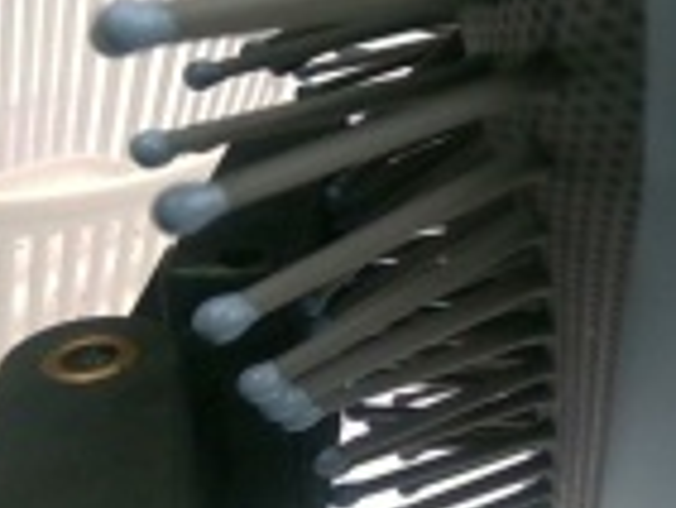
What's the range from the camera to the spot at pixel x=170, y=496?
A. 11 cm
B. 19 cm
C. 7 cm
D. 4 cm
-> C. 7 cm
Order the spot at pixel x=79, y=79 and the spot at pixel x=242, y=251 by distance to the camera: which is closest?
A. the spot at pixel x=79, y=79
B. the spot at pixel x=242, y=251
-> B. the spot at pixel x=242, y=251
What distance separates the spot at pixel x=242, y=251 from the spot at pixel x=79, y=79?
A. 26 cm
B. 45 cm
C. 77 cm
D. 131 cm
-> A. 26 cm
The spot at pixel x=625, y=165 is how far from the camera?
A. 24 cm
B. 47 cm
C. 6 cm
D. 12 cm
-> C. 6 cm
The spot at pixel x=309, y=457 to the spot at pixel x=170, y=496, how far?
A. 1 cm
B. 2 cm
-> B. 2 cm
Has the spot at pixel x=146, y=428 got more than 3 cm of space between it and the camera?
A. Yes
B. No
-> A. Yes
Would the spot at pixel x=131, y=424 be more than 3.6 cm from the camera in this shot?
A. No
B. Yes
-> B. Yes
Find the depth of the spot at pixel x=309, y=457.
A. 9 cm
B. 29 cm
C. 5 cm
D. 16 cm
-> A. 9 cm
